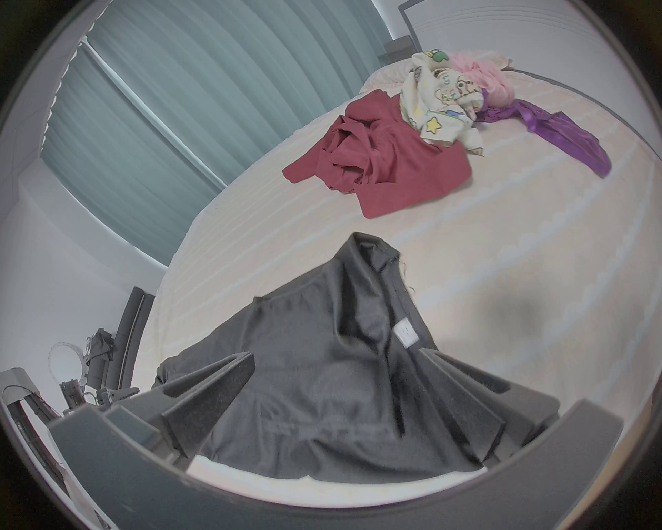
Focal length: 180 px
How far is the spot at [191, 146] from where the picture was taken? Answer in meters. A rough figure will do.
approximately 1.07 m
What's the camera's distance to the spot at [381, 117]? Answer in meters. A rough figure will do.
approximately 0.26 m
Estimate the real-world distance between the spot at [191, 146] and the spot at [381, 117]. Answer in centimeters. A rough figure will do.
approximately 165 cm
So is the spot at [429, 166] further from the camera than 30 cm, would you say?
nope
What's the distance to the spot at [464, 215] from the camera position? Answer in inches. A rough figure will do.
approximately 6 in
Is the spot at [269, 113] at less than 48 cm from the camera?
nope
